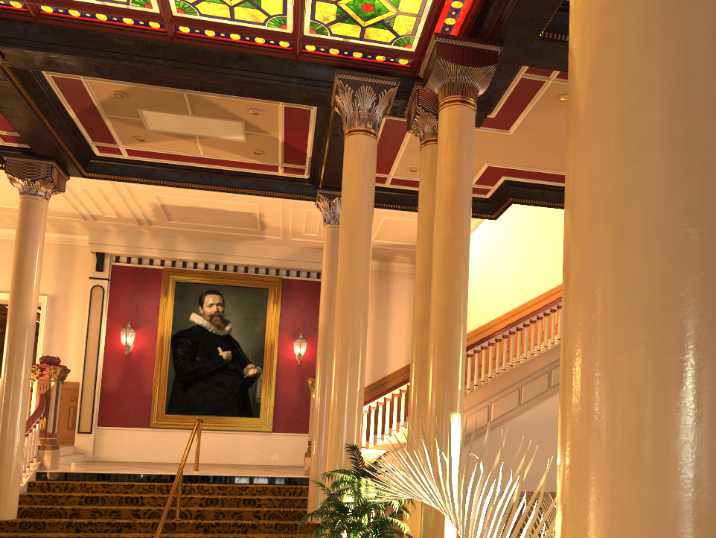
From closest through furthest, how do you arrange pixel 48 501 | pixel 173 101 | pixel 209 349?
pixel 173 101
pixel 48 501
pixel 209 349

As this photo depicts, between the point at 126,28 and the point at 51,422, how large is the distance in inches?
240

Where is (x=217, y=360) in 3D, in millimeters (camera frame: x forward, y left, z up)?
(14257, 3030, -1993)

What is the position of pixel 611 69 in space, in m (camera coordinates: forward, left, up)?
(1.11, -0.41, 0.33)

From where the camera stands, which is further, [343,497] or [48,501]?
[48,501]

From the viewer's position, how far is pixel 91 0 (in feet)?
22.3

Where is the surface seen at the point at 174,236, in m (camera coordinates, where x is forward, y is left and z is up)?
(14.44, 3.89, 0.63)

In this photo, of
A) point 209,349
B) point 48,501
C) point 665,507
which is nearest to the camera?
point 665,507

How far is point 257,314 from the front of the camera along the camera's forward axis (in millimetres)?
14602

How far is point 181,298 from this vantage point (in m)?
14.5

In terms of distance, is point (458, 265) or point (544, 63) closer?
point (458, 265)

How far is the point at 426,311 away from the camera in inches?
264

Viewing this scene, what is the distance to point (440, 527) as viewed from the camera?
5370 mm

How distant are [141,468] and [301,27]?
792 centimetres

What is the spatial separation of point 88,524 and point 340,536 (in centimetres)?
509

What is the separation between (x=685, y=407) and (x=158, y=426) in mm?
14023

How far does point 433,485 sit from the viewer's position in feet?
4.62

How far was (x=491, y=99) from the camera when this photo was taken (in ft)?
24.1

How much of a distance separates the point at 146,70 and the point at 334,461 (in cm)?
450

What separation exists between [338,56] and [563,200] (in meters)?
4.68

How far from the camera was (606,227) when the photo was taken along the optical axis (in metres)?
1.04

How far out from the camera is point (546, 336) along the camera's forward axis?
37.9 feet
